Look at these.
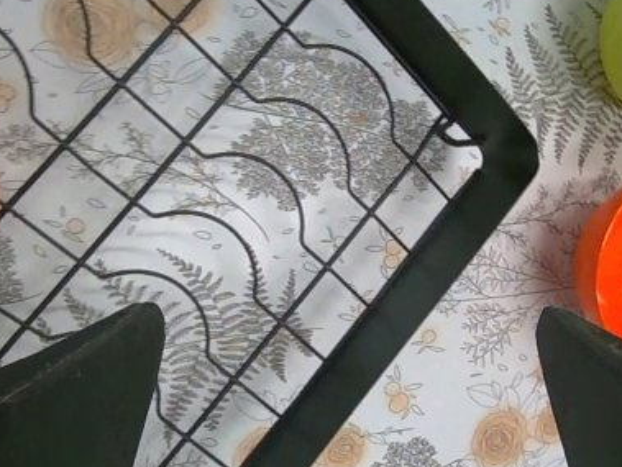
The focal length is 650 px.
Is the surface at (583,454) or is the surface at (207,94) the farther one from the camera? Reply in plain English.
The surface at (207,94) is farther.
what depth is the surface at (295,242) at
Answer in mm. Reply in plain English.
The camera is 340mm from the surface at (295,242).
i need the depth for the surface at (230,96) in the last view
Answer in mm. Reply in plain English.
I'd estimate 322mm.
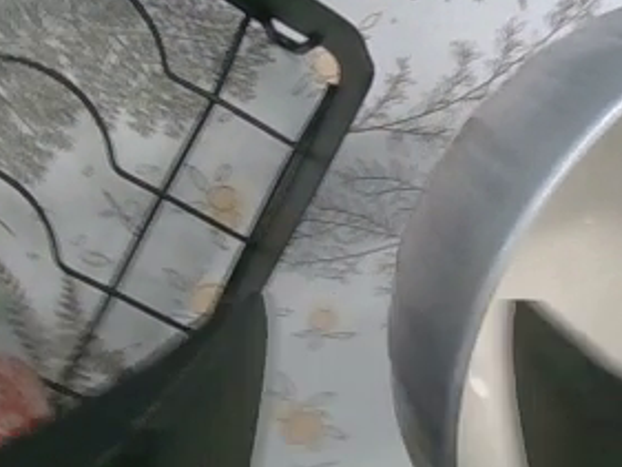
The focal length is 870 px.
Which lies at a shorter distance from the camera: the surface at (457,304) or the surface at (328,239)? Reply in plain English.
The surface at (457,304), by the look of it.
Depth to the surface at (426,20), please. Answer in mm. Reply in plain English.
315mm or so.
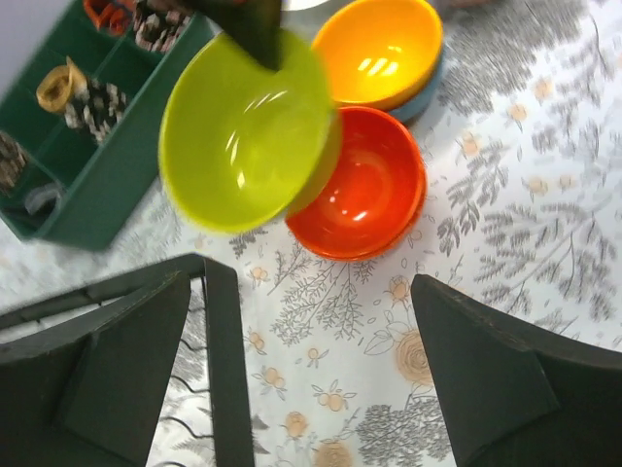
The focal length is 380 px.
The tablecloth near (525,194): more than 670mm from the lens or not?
no
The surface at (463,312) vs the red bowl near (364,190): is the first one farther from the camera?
no
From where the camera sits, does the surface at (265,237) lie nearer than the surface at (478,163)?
no
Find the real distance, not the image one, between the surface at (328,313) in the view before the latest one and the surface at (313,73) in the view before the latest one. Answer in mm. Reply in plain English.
My estimate is 88mm.
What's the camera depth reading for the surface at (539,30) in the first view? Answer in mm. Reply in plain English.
369mm.
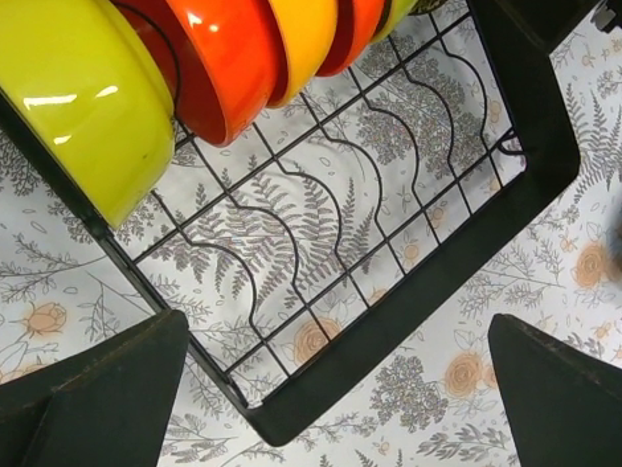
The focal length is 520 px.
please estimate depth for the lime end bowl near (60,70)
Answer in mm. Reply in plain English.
The lime end bowl near (60,70) sits about 180mm away.
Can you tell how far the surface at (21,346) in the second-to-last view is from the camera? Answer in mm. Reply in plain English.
Estimated at 77mm.
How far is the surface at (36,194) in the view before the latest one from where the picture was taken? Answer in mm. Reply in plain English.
Its depth is about 410mm.
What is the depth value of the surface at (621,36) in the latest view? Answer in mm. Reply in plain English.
It's about 450mm away.
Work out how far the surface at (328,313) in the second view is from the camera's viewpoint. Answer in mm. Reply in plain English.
The depth is 325mm.
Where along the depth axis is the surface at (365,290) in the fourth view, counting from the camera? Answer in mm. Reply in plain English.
About 381mm from the camera.
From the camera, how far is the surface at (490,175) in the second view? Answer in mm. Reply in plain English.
Roughly 122mm from the viewpoint.
